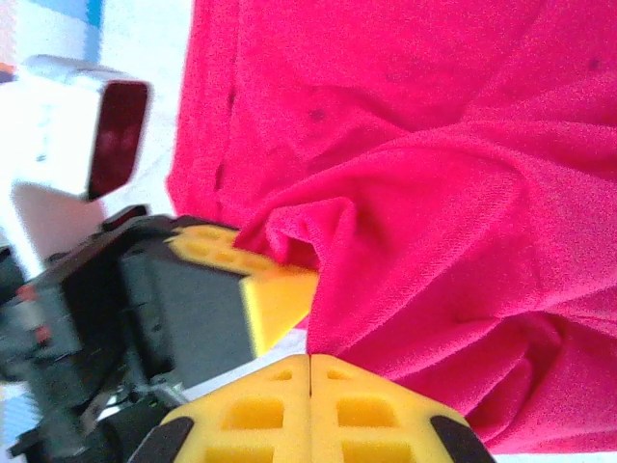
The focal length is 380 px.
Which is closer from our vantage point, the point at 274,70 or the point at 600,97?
the point at 600,97

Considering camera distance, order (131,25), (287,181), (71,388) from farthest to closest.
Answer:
(131,25) → (287,181) → (71,388)

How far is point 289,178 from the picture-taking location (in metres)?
0.310

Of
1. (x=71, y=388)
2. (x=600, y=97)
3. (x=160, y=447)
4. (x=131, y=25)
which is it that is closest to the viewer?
(x=160, y=447)

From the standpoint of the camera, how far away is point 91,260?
0.424 ft

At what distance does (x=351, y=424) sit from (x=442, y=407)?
1.7 cm

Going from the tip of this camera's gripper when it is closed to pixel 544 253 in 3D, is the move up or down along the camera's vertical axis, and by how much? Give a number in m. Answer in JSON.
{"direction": "up", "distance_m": 0.028}

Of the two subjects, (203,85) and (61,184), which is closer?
(61,184)

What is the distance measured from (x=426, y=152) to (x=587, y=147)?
0.064 metres

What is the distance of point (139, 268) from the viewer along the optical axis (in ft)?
0.462

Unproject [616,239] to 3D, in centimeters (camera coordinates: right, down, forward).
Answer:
(10.9, 0.2, 13.1)

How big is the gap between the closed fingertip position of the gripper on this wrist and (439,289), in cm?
7.2

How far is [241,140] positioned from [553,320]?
275mm

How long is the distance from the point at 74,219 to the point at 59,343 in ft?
0.167

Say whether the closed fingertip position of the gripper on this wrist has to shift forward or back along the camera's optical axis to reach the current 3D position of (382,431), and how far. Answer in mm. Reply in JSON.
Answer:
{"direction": "back", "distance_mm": 33}

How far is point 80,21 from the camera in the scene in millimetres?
555

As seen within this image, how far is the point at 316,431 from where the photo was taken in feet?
0.195

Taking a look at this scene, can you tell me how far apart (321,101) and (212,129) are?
13.4 cm

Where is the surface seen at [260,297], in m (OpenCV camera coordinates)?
(-0.016, 0.024, 0.141)

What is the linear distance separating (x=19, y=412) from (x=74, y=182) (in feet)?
2.308

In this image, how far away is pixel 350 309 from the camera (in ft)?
0.384

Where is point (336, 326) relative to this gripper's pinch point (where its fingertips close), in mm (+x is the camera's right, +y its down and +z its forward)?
(8, -7, 19)

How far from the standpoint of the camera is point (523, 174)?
0.420 feet

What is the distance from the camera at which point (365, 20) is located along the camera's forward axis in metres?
0.269

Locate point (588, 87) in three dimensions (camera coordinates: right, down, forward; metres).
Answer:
(0.130, -0.066, 0.171)

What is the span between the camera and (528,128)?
0.146 metres

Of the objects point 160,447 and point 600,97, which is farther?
point 600,97
